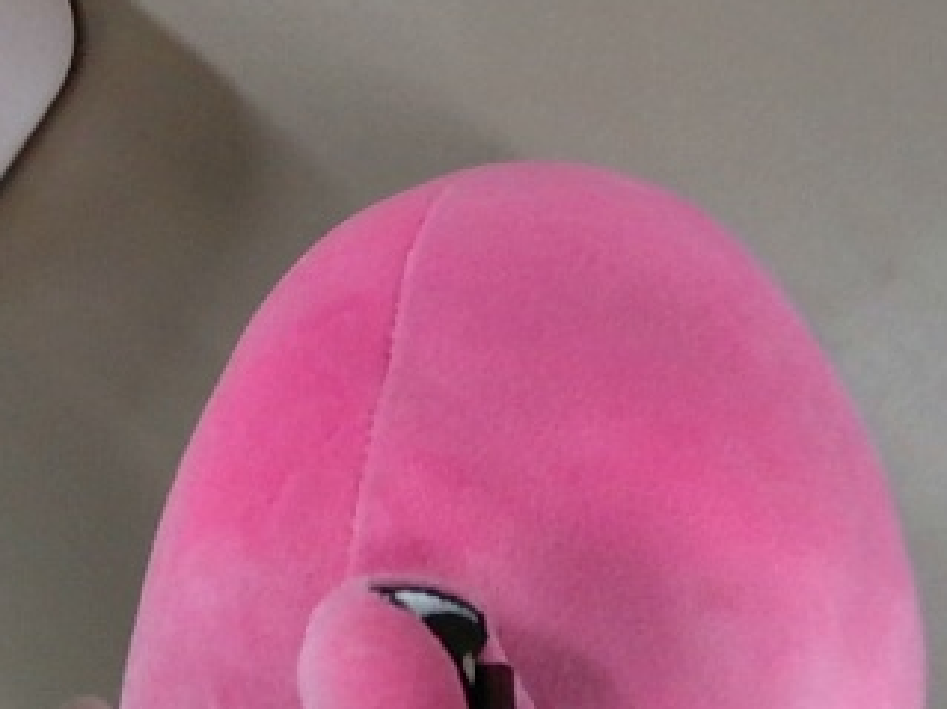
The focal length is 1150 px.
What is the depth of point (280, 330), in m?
0.20
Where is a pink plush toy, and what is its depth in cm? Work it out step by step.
Position in the image: (529, 398)
Edge pixels: (122, 695), (871, 456)
Span in pixels = sqrt((871 - 122)**2 + (695 - 456)**2) = 786 px
True span ~ 13.1 cm
Distance = focal length * true span / span in pixels = 1150 * 13.1 / 786 = 19.2 cm
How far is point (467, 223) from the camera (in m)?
0.20
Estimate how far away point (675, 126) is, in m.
0.43
